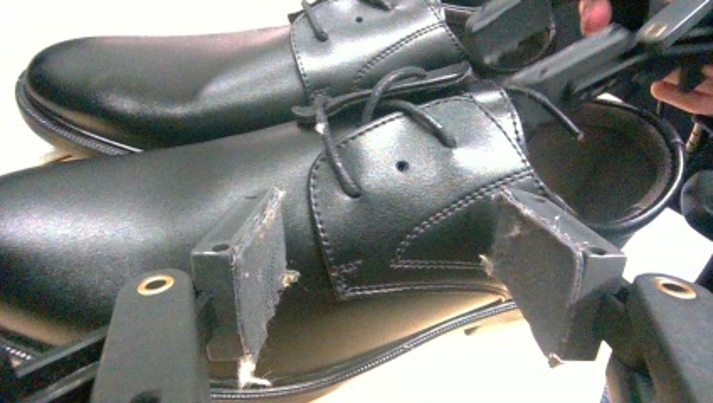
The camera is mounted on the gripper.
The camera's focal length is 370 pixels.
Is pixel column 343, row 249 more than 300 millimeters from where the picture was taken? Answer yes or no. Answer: no
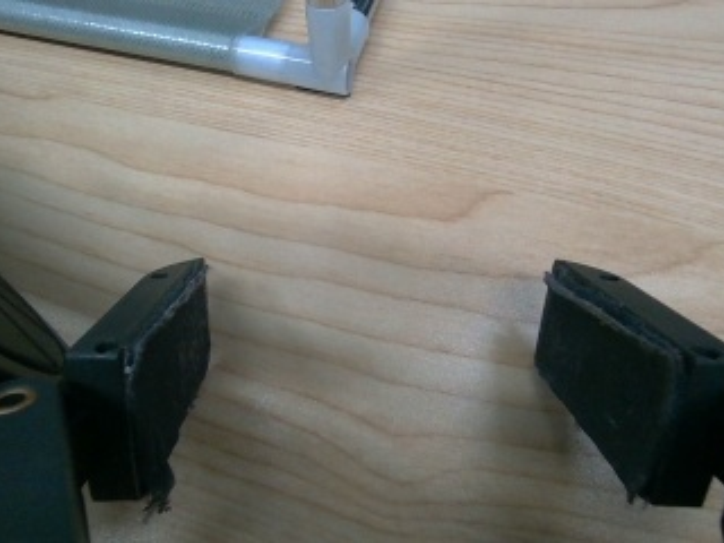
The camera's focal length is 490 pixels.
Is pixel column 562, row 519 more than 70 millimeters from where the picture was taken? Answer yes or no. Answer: yes
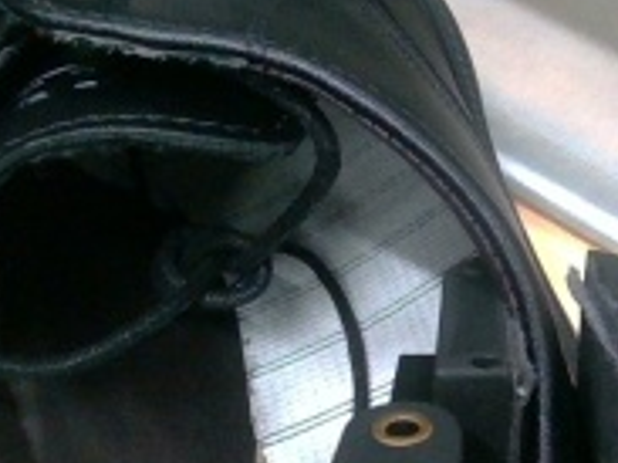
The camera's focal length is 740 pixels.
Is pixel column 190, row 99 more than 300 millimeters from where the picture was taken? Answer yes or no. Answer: no
